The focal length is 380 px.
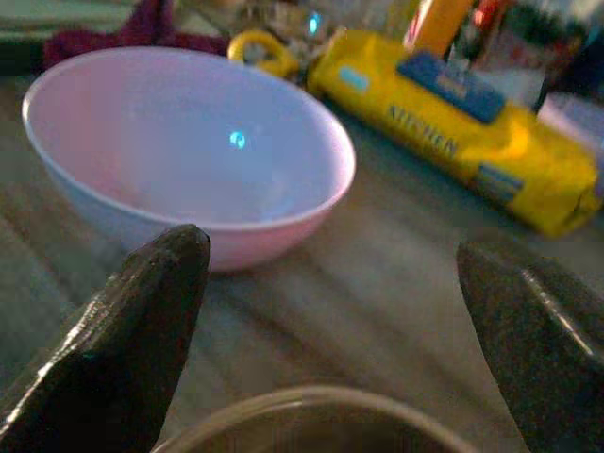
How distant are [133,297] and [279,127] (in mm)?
169

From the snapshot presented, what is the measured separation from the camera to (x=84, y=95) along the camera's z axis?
0.573 ft

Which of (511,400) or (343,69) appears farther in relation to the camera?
(343,69)

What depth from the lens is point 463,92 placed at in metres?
0.309

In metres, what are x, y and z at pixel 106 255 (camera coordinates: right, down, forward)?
(-0.093, 0.017, 0.182)

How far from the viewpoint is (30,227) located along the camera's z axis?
0.596 ft

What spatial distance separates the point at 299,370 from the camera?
0.167 m

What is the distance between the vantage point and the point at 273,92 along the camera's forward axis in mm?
219

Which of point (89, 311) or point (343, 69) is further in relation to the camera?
point (343, 69)

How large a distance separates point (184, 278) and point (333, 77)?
0.277 m

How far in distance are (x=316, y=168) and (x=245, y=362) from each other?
0.333 ft

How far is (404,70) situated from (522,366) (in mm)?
287

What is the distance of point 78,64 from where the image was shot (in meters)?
0.170

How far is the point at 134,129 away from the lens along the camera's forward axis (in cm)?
19.9

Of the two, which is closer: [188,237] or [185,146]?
[188,237]

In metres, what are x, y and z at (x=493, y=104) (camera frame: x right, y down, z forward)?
(0.158, -0.095, 0.309)

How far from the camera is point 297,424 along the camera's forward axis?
0.140 m

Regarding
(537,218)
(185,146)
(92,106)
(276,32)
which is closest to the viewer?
(92,106)

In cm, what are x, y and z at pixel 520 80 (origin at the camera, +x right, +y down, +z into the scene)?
(24.8, -15.8, 42.4)

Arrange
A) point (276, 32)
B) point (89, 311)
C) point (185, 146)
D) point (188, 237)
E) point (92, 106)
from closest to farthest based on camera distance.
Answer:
1. point (89, 311)
2. point (188, 237)
3. point (92, 106)
4. point (185, 146)
5. point (276, 32)

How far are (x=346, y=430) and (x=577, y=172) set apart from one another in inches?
9.40

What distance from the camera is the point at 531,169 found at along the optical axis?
26.7cm

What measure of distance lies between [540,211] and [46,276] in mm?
305
